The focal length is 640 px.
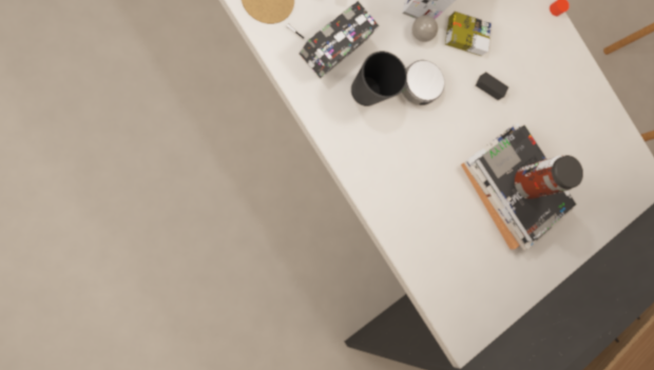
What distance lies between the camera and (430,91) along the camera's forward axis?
4.001 ft

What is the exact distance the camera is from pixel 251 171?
1873 millimetres

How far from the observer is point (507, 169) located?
3.998 ft

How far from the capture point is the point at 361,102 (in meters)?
1.20

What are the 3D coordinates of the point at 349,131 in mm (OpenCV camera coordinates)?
(43, -101, 1199)

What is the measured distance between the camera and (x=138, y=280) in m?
1.75

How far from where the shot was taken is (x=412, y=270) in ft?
3.91

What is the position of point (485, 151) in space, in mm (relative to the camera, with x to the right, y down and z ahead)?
(311, -66, 1231)

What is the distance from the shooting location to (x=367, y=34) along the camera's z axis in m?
1.16

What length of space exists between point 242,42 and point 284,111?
0.785ft

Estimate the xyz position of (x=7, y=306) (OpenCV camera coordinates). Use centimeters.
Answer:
(-79.7, 30.3, 165.6)

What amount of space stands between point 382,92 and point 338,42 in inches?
5.44

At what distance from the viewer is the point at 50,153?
5.695 feet

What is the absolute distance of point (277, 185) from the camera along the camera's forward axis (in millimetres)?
1888
